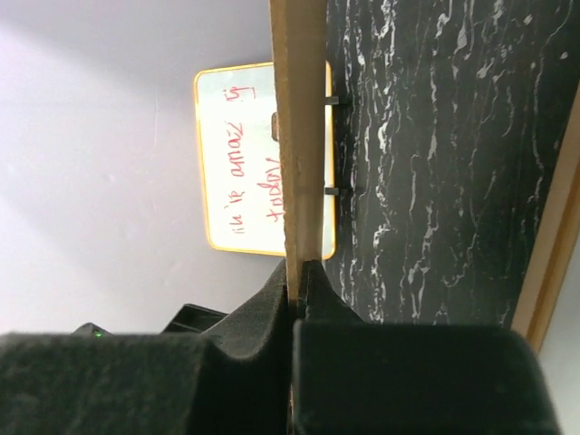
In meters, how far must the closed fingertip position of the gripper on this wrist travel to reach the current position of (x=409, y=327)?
0.117

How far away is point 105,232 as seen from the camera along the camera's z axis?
782 millimetres

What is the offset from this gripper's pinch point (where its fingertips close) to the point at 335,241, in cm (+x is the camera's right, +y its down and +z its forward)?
(8.0, 2.4, 55.7)

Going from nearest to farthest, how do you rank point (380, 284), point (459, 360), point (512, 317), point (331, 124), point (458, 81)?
1. point (459, 360)
2. point (512, 317)
3. point (458, 81)
4. point (380, 284)
5. point (331, 124)

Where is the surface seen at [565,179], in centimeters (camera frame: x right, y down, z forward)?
(17.9, -2.5, 24.1)

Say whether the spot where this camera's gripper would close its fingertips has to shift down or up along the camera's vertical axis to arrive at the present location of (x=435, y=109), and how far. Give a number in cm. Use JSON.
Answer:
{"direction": "up", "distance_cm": 13.5}

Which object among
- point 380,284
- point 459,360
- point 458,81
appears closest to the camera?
point 459,360

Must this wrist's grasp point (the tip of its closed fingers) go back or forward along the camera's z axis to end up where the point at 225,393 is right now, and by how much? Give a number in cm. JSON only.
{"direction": "back", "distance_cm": 10.7}

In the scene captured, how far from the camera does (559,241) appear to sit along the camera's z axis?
252mm

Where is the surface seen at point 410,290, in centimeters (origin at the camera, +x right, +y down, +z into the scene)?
(15.3, 9.2, 48.4)

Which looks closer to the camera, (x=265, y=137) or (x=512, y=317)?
(x=512, y=317)

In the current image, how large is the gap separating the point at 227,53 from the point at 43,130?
1.166ft

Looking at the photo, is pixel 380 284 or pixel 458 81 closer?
pixel 458 81

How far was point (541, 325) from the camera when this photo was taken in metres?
0.276

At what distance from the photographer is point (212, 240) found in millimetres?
808

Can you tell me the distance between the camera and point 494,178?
1.080ft

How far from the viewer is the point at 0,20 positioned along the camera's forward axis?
2.235ft

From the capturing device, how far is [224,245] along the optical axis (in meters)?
0.797

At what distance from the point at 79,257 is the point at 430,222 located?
26.28 inches

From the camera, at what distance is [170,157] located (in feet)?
2.552

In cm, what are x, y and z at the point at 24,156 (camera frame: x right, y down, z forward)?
(-47.0, -10.8, 72.9)

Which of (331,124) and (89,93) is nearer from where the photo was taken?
(331,124)

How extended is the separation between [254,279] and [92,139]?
41.3cm

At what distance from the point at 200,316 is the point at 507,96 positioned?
1.123 feet

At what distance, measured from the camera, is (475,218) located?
357 millimetres

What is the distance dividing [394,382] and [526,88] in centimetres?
33.4

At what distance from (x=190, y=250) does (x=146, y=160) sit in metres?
0.196
